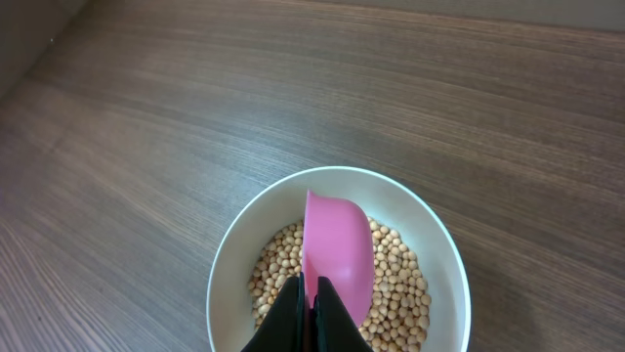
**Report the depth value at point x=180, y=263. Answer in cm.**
About 35.8 cm.

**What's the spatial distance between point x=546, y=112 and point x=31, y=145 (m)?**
About 0.750 m.

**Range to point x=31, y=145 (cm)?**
About 54.5 cm.

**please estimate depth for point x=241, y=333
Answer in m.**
About 0.230 m.

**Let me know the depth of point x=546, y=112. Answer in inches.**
About 11.7 in.

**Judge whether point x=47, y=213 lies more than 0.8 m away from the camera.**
Nope.

